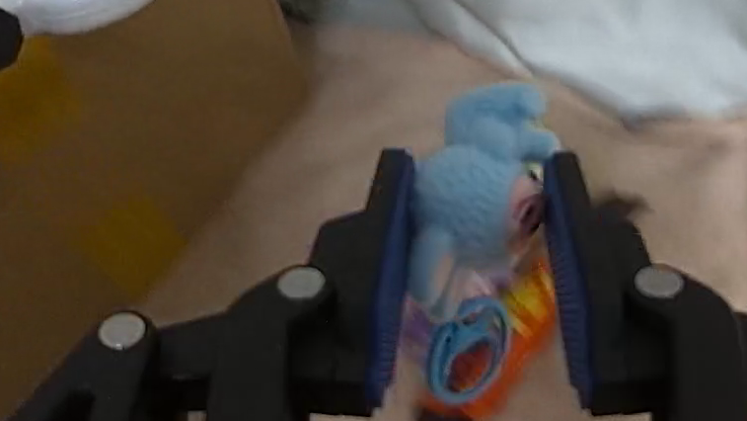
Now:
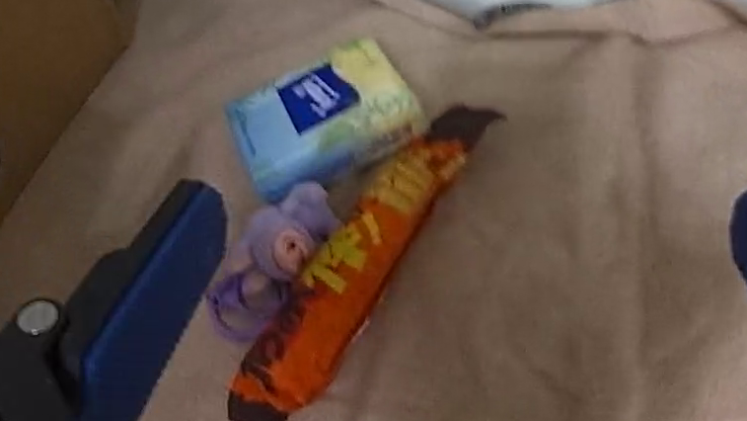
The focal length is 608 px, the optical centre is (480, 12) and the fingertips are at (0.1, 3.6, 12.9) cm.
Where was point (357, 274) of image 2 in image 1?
[534, 319]
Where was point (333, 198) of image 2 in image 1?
[513, 255]
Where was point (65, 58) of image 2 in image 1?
[254, 106]
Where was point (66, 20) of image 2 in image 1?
[258, 74]
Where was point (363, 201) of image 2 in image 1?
[540, 262]
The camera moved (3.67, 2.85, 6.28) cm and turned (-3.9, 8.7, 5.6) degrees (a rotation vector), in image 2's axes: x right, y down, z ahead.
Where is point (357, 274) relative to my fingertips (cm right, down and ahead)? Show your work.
Match in image 1: (534, 319)
Lens distortion: too large to triangulate
Estimated depth ≈ 17.6 cm
Right of the camera ≈ -3.9 cm
Down from the camera ≈ 8.3 cm
From the fingertips = (right, down, depth) - fingertips = (-3.9, 8.3, 17.6) - (0.1, 3.6, 12.9) = (-4.0, 4.7, 4.7) cm
Is that point where the fingertips would close? no
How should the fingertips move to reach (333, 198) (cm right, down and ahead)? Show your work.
Match in image 1: (513, 255)
Lens distortion: too large to triangulate
Estimated depth ≈ 22.0 cm
Right of the camera ≈ -5.6 cm
Down from the camera ≈ 7.1 cm
From the fingertips = (right, down, depth) - fingertips = (-5.6, 7.1, 22.0) - (0.1, 3.6, 12.9) = (-5.7, 3.5, 9.1) cm
Is that point where the fingertips would close? no
